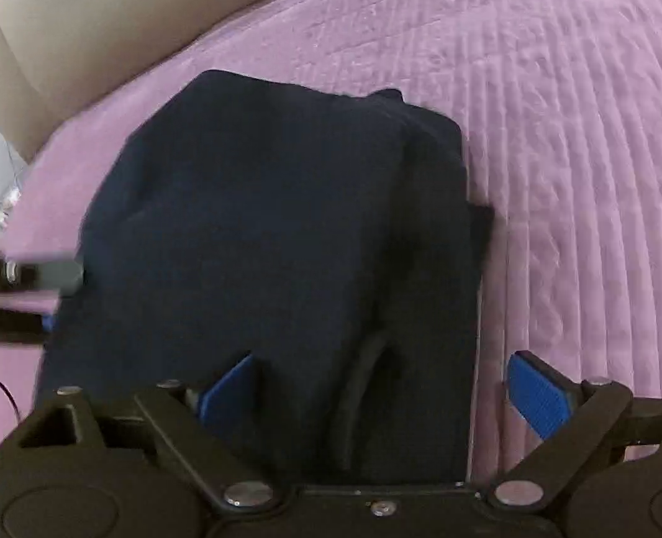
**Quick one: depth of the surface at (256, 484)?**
6.0 cm

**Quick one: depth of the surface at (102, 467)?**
6.1 cm

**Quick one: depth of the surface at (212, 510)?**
5.6 cm

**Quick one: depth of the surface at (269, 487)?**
6.0 cm

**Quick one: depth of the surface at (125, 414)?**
8.5 cm

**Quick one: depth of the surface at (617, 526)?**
4.3 cm

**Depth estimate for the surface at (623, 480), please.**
5.1 cm

